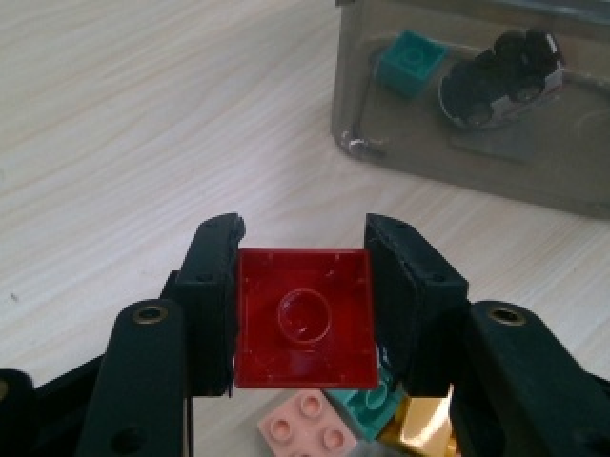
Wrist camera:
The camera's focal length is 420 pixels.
measured distance the toy car near (500, 80) to the red brick near (302, 318) (centimeters): 23
dist the teal brick near (408, 61) to the spot at pixel (391, 117) (centimeters): 4
the red brick near (302, 318)/the teal brick near (408, 61) closer to camera: red brick
